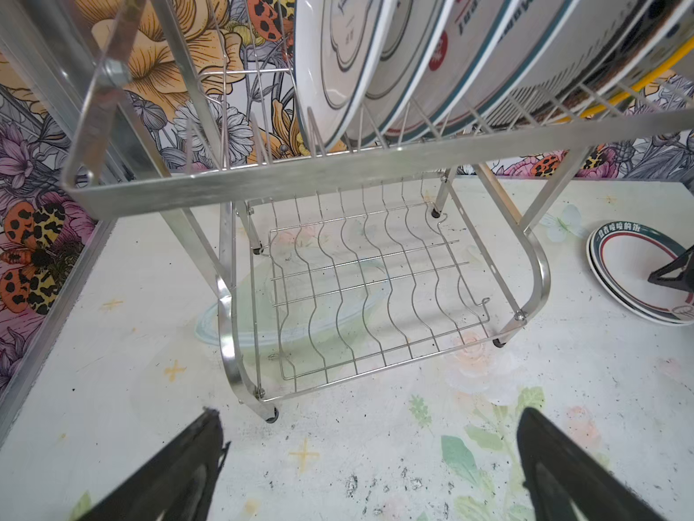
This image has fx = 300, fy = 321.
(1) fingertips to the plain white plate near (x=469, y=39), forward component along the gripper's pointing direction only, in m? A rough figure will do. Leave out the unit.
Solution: 0.09
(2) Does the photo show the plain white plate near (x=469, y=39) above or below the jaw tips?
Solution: above
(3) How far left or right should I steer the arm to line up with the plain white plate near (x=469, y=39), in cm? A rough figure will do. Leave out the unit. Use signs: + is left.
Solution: -4
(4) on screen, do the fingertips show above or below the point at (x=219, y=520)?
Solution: above
